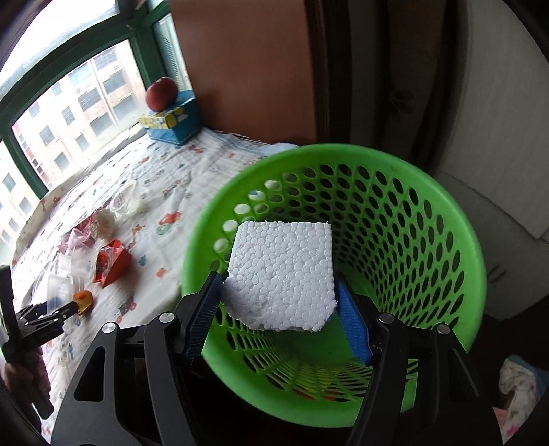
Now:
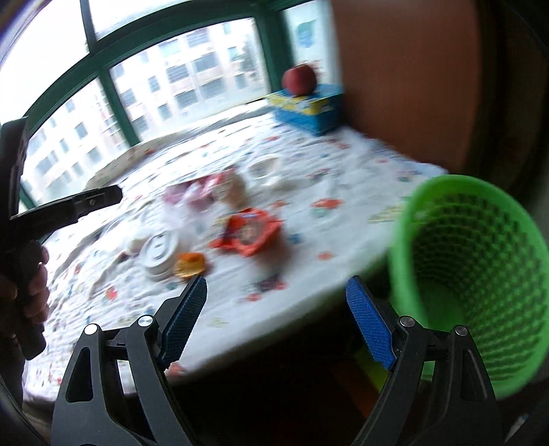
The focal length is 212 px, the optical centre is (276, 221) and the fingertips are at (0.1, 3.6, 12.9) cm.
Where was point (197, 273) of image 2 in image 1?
[86, 308]
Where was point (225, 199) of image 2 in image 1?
[100, 236]
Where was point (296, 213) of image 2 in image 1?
[147, 234]
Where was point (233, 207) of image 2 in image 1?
[106, 241]
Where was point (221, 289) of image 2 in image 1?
[101, 317]
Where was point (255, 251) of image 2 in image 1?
[106, 281]
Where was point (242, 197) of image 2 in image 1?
[112, 229]
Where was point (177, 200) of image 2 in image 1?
[66, 248]
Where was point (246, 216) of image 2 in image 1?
[105, 250]
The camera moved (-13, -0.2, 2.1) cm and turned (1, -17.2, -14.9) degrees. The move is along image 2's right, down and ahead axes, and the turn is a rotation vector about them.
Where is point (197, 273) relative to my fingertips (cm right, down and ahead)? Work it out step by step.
Match in image 1: (86, 308)
Lens distortion: too large to triangulate
Depth by eye: about 24.7 cm
Right of the camera: about -9.9 cm
Down from the camera: about 6.5 cm
From the fingertips = (right, down, depth) - fingertips = (-9.9, 6.5, 24.7) - (0.1, 3.6, 12.9) = (-10.0, 2.9, 11.8) cm
Between the fingers? no
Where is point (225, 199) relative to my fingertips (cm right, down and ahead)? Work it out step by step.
Match in image 1: (100, 236)
Lens distortion: too large to triangulate
Depth by eye: about 32.0 cm
Right of the camera: about -7.9 cm
Down from the camera: about -3.4 cm
From the fingertips = (right, down, depth) - fingertips = (-7.9, -3.4, 32.0) - (0.1, 3.6, 12.9) = (-8.0, -7.0, 19.1) cm
Between the fingers? no
